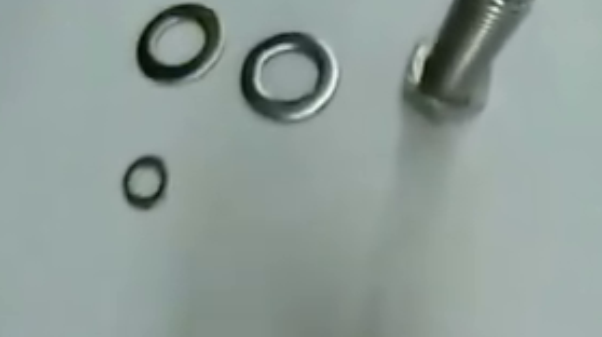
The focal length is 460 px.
the small washer seen at (283, 109) measured width (metres) = 0.03
